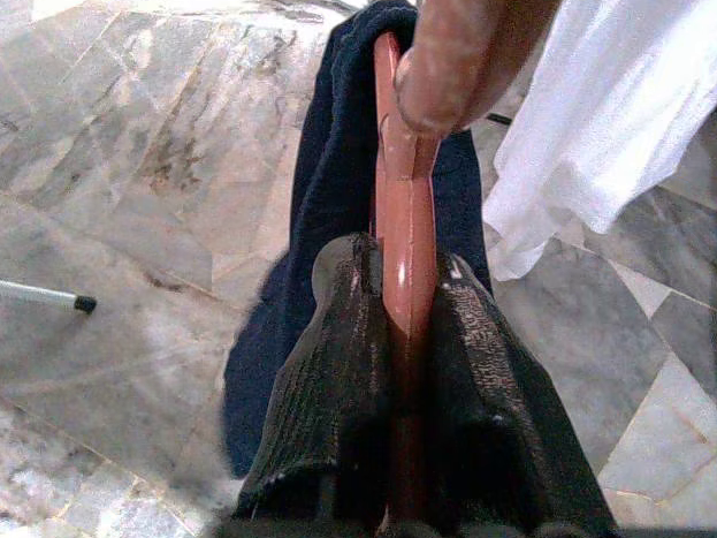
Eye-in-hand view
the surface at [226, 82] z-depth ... 1256 millimetres
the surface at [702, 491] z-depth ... 782 millimetres
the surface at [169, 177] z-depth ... 1051 millimetres
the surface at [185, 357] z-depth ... 830 millimetres
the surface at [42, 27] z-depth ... 1352 millimetres
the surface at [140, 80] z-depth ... 1241 millimetres
